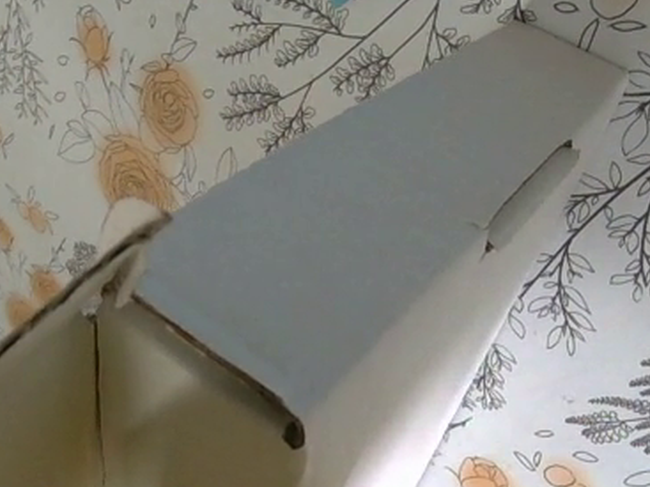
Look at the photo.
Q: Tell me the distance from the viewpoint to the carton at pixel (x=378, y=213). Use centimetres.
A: 9.0
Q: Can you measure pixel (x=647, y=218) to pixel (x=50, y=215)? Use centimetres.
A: 23.9
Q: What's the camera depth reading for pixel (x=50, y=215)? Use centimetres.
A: 30.2
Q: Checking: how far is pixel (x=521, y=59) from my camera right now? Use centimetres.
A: 14.6
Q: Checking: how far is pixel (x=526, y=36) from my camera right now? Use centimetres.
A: 15.8
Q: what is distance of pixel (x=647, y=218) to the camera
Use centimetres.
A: 16.6
